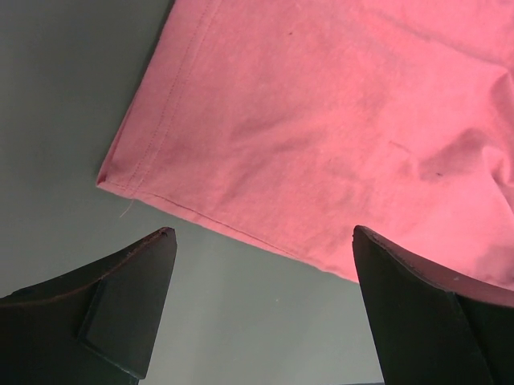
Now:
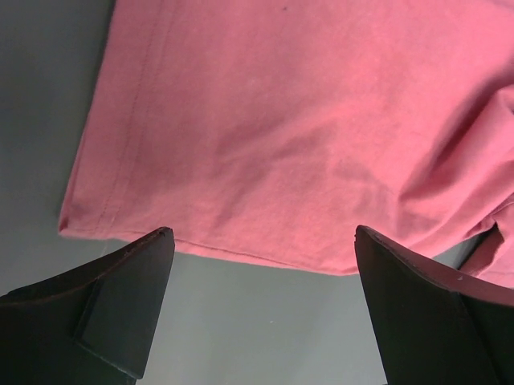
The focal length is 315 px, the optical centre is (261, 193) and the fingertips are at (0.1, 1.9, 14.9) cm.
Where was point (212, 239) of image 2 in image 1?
[217, 213]
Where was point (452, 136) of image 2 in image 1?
[427, 150]
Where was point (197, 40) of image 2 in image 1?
[223, 49]
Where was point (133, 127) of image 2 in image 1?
[168, 109]
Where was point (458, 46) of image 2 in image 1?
[429, 76]
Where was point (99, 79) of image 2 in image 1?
[148, 67]
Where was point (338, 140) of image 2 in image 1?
[328, 143]
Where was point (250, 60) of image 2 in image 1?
[262, 69]
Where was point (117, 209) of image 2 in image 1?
[146, 173]
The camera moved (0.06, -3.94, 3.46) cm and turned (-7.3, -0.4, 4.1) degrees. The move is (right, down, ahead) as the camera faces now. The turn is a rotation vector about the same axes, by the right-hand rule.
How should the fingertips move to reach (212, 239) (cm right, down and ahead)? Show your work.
Same point in image 1: (217, 213)
Lens distortion: small
Corrected for the turn = (217, 213) rotated by (7.3, 0.4, -4.1) degrees = (219, 176)
Shift in y = 176 - 239 = -63 px
Pixels from centre = 176 - 193 = -17 px
Depth = (focal length · move down - pixels from centre · move ahead) / shift = (315 · (-3.94) - (-17) · 3.46) / (-63) = (-1241.1 - (-58.82)) / (-63) = -1182.28 / (-63) = 18.8 cm
Right of the camera = (x - centre x) · depth / focal length = (212 - 261) · 18.8 / 315 = -2.9 cm
Down from the camera = (y - centre y) · depth / focal length = (239 - 193) · 18.8 / 315 = 2.7 cm
Offset = (right, down, depth) - fingertips = (-2.9, 2.7, 18.8) - (0.1, 1.9, 14.9) = (-3.0, 0.8, 3.9) cm
Would the fingertips close on that exact spot? no
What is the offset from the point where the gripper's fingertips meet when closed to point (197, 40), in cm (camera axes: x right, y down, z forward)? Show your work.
Same point in image 1: (223, 49)
Lens distortion: small
Corrected for the turn = (223, 49) rotated by (7.3, 0.4, -4.1) degrees = (210, 1)
Shift in y = 1 - 40 = -39 px
Pixels from centre = 1 - 193 = -192 px
Depth = (focal length · move down - pixels from centre · move ahead) / shift = (315 · (-3.94) - (-192) · 3.46) / (-39) = (-1241.1 - (-664.32)) / (-39) = -576.78 / (-39) = 14.8 cm
Right of the camera = (x - centre x) · depth / focal length = (197 - 261) · 14.8 / 315 = -3.0 cm
Down from the camera = (y - centre y) · depth / focal length = (40 - 193) · 14.8 / 315 = -7.2 cm
Offset = (right, down, depth) - fingertips = (-3.0, -7.2, 14.8) - (0.1, 1.9, 14.9) = (-3.1, -9.1, -0.1) cm
Would the fingertips close on that exact spot? no
